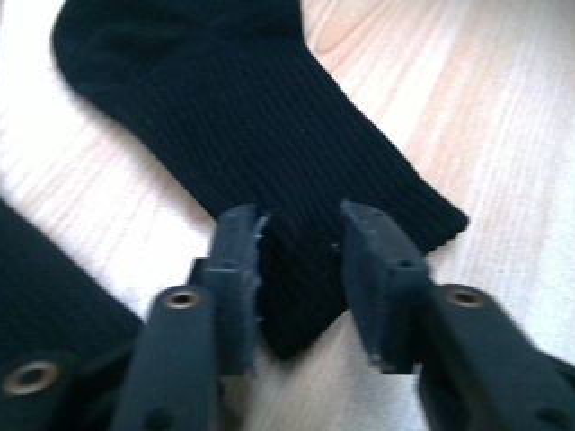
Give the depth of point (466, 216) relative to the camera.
12.4 centimeters
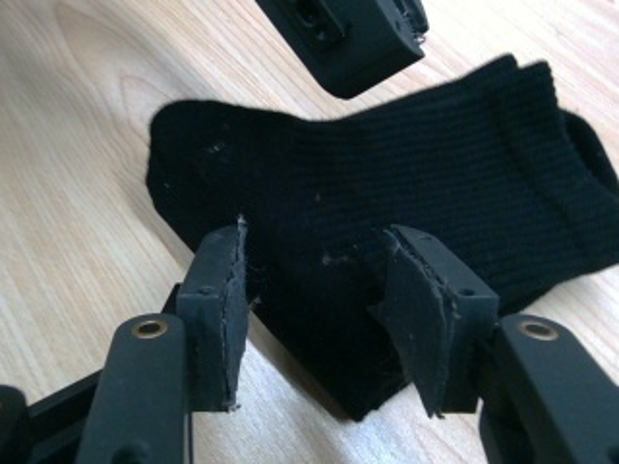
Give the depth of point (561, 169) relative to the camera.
13.9 centimeters
